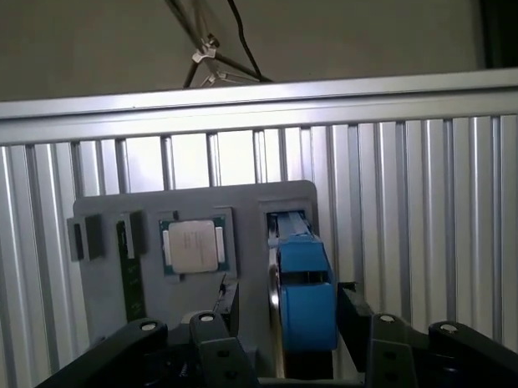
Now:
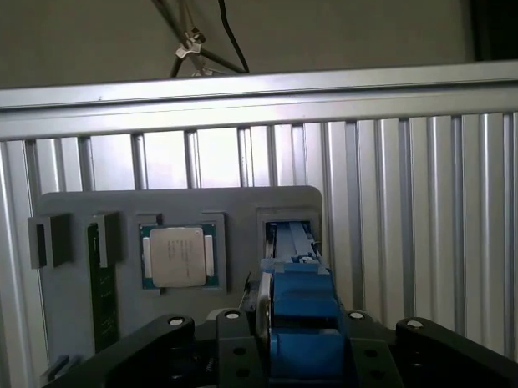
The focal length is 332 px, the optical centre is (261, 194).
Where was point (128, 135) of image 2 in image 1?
[157, 137]
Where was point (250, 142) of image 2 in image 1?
[263, 143]
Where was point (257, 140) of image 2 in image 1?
[270, 141]
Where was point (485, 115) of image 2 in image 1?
[475, 118]
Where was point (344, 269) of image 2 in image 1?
[347, 256]
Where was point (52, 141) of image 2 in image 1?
[93, 143]
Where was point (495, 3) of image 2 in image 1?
[506, 3]
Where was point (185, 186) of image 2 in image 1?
[206, 182]
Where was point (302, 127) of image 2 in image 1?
[309, 129]
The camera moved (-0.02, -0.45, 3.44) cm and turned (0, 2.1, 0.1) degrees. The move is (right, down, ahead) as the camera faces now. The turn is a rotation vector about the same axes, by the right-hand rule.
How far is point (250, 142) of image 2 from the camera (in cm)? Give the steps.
Same point in image 1: (263, 143)
Lens distortion: small
With the camera's turn undone = (263, 143) rotated by (0, -2.1, -0.1) degrees = (251, 143)
Disparity in x = 251 - 250 = 1 px, too small to triangulate
Depth ≈ 24.7 cm
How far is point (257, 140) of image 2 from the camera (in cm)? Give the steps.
Same point in image 1: (270, 141)
Lens distortion: small
With the camera's turn undone = (270, 141) rotated by (0, -2.1, -0.1) degrees = (258, 141)
Disparity in x = 258 - 257 = 1 px, too small to triangulate
Depth ≈ 24.6 cm
